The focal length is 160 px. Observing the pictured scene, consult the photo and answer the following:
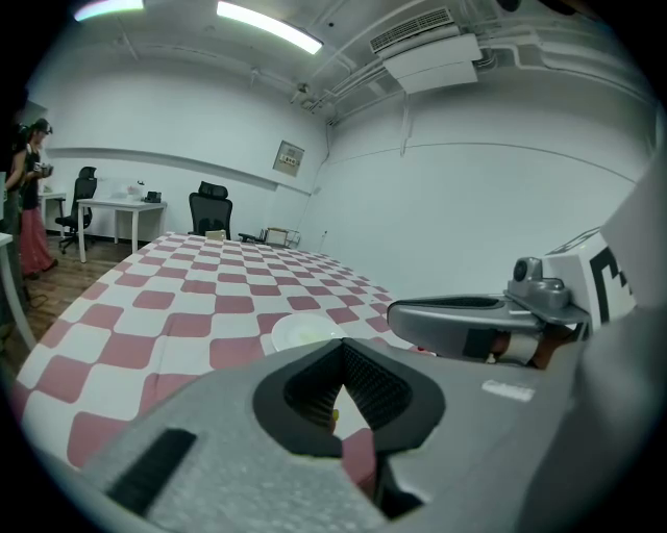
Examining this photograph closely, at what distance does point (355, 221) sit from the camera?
2.003 metres

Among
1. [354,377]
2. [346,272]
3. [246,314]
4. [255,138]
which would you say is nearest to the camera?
[354,377]

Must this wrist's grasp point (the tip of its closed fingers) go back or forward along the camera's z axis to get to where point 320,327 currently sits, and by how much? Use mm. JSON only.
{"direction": "forward", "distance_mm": 216}

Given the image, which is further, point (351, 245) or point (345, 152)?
point (345, 152)

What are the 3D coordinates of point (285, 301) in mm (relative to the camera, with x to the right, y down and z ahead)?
(-134, 97, 393)

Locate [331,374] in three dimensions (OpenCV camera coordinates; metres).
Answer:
(-0.003, 0.071, 0.089)

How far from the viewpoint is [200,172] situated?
177.1 cm

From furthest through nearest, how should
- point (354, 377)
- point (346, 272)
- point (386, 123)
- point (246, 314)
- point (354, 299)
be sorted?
point (386, 123) > point (346, 272) > point (354, 299) > point (246, 314) > point (354, 377)

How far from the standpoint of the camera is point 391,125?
5.366 ft

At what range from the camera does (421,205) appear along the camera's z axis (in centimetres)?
135.4

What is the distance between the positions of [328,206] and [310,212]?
0.561m

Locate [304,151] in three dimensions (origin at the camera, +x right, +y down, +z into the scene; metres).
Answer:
(-0.587, -2.106, 2.527)

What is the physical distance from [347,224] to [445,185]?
1.267m

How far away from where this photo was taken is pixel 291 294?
44.2 centimetres

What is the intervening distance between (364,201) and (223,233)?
1.685 metres

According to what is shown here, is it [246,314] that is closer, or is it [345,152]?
[246,314]

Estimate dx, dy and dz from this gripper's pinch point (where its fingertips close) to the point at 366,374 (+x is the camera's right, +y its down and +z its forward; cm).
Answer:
(0.9, 1.1, -3.0)

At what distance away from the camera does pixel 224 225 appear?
5.071 feet

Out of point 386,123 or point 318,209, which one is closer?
point 386,123

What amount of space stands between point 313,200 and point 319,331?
2918 mm

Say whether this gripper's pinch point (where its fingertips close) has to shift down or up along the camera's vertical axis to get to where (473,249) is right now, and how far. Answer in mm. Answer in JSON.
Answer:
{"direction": "up", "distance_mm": 171}

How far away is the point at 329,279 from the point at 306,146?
2973 millimetres

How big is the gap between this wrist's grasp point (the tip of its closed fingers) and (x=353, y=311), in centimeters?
35.2

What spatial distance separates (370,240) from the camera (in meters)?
1.802

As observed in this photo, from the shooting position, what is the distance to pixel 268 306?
0.348 metres

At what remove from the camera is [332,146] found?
259.4 cm

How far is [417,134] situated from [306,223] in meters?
2.270
